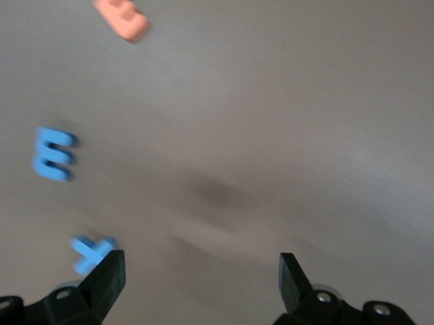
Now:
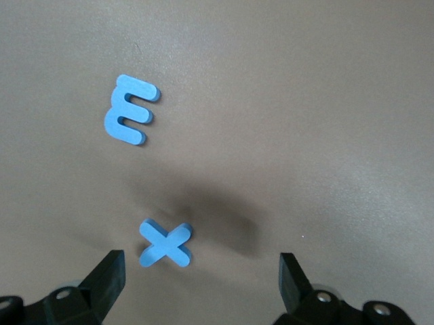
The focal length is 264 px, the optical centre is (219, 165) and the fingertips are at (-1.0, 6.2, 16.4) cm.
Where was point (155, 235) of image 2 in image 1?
[86, 250]
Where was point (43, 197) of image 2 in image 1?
out of view
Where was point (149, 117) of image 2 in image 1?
[70, 158]
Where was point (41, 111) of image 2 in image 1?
out of view
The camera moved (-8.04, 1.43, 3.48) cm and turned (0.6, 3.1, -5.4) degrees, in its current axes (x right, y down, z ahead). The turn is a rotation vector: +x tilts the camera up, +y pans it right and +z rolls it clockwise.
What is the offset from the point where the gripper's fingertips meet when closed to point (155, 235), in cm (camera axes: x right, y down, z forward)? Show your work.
Match in image 1: (86, 250)
Lens distortion: small
Corrected for the turn = (86, 250) rotated by (-0.6, -3.1, 5.4) degrees = (59, 242)
Shift in x = 59 - 155 = -96 px
Pixels from centre = 59 - 219 = -160 px
Depth = (focal length × move right - pixels from centre × move ahead) / shift = (264 × (-8.04) - (-160) × 3.48) / (-96) = (-2122.56 - (-556.8)) / (-96) = -1565.76 / (-96) = 16.3 cm
Right of the camera = (x - centre x) × depth / focal length = (155 - 219) × 16.3 / 264 = -4.0 cm
Down from the camera = (y - centre y) × depth / focal length = (235 - 165) × 16.3 / 264 = 4.3 cm
Offset = (right, down, depth) - fingertips = (-4.0, 4.3, 16.3) - (-1.0, 6.2, 16.4) = (-3.0, -1.9, -0.1) cm
Between the fingers? no
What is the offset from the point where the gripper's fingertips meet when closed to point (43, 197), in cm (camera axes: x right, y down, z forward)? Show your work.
Match in image 1: out of view, so can't triangulate
Depth ≈ 16.6 cm
Right of the camera = (x - centre x) × depth / focal length = (43 - 219) × 16.6 / 264 = -11.1 cm
Down from the camera = (y - centre y) × depth / focal length = (197 - 165) × 16.6 / 264 = 2.0 cm
Offset = (right, down, depth) - fingertips = (-11.1, 2.0, 16.6) - (-1.0, 6.2, 16.4) = (-10.1, -4.2, 0.2) cm
Between the fingers? no
